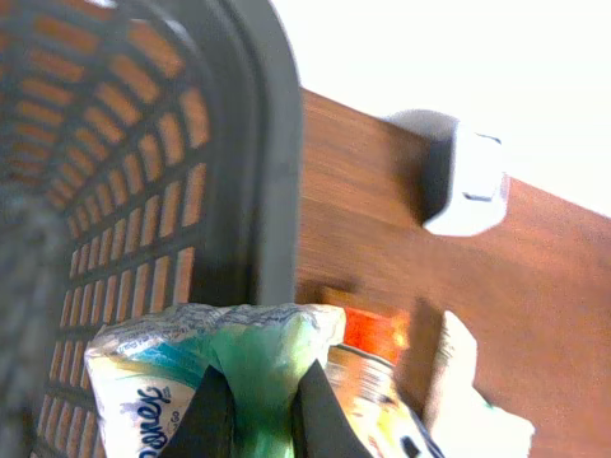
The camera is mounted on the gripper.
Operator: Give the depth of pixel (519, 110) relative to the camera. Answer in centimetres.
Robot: 54.6
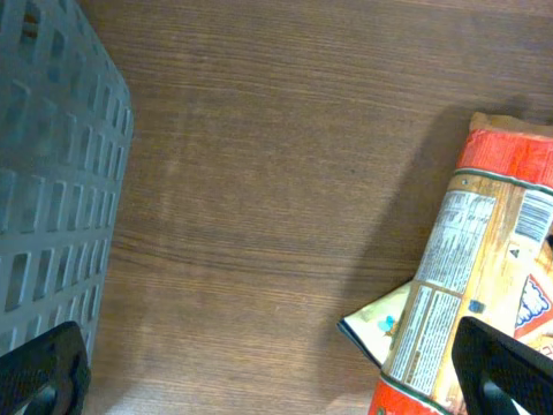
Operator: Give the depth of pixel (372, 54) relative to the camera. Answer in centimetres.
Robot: 35.3
